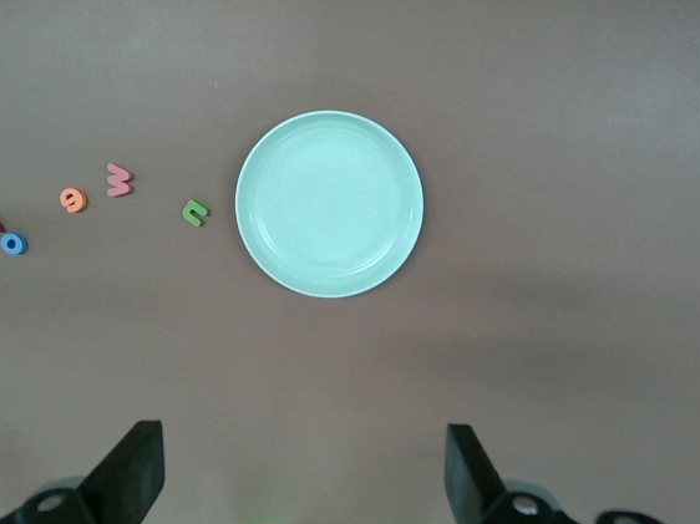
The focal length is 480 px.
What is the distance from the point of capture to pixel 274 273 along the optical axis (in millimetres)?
533

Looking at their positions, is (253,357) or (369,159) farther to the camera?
(253,357)

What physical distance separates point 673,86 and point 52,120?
25.94 inches

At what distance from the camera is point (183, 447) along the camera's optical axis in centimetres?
60.9

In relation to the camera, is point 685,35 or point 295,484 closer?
point 685,35

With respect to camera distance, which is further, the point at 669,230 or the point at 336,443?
the point at 336,443

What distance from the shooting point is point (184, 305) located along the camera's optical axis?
56.3 centimetres

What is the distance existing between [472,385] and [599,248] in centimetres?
21.4

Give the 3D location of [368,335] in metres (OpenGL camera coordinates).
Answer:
(0.021, -0.086, -0.568)

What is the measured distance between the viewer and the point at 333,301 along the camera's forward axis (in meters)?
0.559

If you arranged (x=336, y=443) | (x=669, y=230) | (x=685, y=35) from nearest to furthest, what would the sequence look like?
(x=685, y=35)
(x=669, y=230)
(x=336, y=443)

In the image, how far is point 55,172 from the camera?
0.528 m

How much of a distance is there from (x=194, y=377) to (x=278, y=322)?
128 mm

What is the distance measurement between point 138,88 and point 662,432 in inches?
28.62

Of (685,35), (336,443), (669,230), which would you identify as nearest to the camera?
(685,35)

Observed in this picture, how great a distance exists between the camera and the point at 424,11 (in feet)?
1.591

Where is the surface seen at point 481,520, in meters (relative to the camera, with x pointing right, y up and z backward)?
(0.029, -0.058, -0.108)

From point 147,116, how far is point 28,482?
0.508 metres

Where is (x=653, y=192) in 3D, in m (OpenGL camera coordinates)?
(0.329, 0.076, -0.524)

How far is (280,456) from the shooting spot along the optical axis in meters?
0.609

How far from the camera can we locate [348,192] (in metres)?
0.524

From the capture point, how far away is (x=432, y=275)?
1.804 ft

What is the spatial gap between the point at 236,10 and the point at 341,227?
24.9 cm
